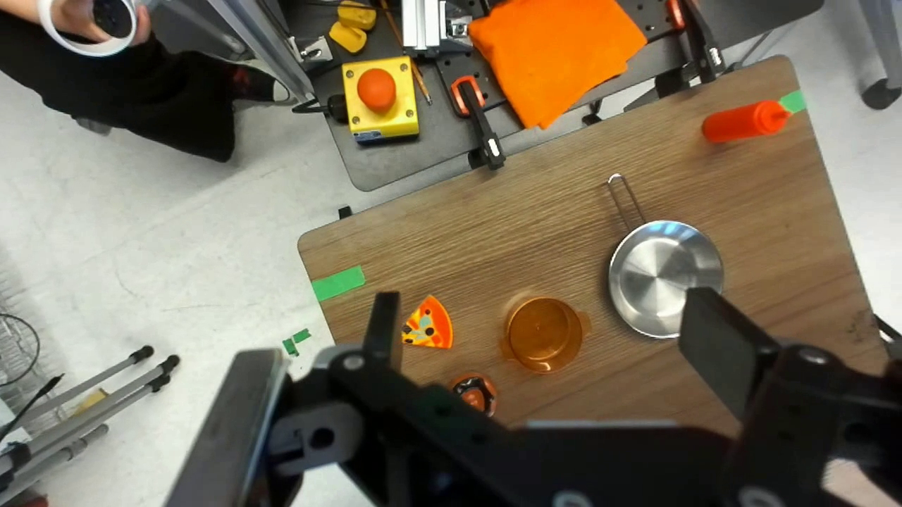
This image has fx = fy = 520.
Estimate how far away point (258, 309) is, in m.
1.29
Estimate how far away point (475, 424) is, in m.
0.09
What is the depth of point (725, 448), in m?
0.09
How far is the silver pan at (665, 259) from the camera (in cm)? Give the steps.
True size ≈ 11.9 cm
Edges: (614, 305), (674, 221)
Size in pixels = sqrt((674 - 614)^2 + (305 - 221)^2) = 103 px
Distance from the camera = focal length * true size / size in pixels = 520 * 11.9 / 103 = 60.1 cm
